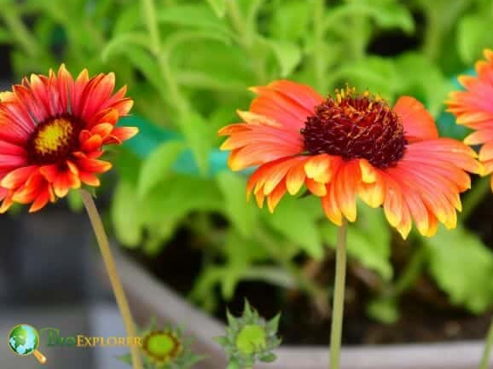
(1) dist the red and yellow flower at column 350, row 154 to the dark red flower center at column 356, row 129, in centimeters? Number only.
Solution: 0.9
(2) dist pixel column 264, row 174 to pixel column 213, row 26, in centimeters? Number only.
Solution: 19.5
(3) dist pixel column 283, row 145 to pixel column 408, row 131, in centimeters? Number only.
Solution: 4.3
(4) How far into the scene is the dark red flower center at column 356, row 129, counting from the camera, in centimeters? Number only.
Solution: 37.3
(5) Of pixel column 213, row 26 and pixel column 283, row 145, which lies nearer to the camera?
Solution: pixel column 283, row 145
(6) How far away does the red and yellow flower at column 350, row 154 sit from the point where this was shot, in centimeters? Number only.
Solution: 36.9
